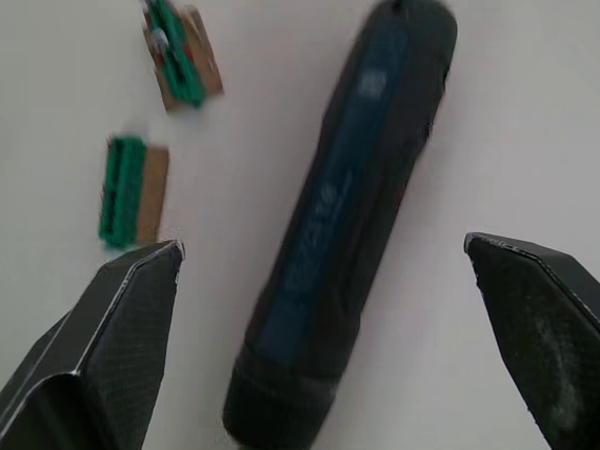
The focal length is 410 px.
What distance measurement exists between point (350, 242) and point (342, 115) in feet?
0.146

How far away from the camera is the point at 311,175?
147 millimetres

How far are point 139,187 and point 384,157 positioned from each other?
0.105 m

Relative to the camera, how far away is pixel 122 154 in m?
0.175

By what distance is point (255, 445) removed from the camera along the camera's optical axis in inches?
5.48

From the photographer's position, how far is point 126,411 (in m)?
0.068

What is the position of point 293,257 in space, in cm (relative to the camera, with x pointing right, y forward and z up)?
(-0.2, 14.1, -1.1)

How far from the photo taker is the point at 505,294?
0.086 meters

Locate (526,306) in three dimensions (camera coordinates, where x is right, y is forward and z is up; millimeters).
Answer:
(43, 78, -16)

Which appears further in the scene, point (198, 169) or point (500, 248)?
point (198, 169)

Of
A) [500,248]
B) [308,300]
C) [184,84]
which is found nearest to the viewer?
[500,248]

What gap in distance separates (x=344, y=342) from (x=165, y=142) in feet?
0.394

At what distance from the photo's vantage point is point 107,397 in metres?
0.063

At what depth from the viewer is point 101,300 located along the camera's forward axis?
0.068 m

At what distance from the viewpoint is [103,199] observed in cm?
17.7

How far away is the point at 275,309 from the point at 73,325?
3.26 inches

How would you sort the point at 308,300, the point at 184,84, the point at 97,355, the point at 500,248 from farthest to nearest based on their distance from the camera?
1. the point at 184,84
2. the point at 308,300
3. the point at 500,248
4. the point at 97,355

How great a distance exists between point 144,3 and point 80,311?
16.4 cm

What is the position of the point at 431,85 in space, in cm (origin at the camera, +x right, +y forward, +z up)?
(4.6, 14.3, 4.9)

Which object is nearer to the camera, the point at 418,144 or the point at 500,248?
the point at 500,248

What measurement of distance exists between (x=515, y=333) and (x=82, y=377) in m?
0.078

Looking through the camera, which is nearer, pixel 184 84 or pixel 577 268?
pixel 577 268

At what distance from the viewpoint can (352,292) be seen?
0.141 metres
